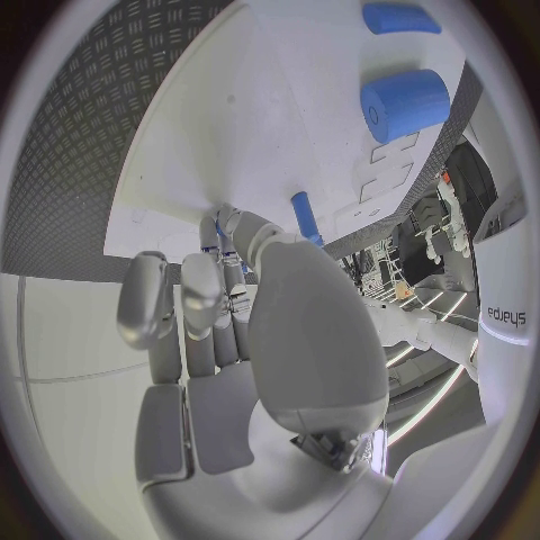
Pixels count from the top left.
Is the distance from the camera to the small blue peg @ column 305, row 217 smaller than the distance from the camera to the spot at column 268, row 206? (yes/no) Yes.
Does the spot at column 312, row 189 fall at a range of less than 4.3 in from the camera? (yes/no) No.
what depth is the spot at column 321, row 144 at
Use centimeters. About 10.1 cm.
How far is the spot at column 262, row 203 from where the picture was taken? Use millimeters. Its depth is about 152 mm.
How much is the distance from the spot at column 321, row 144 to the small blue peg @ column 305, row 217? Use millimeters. ~53 mm
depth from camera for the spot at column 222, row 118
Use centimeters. 6.9 cm.
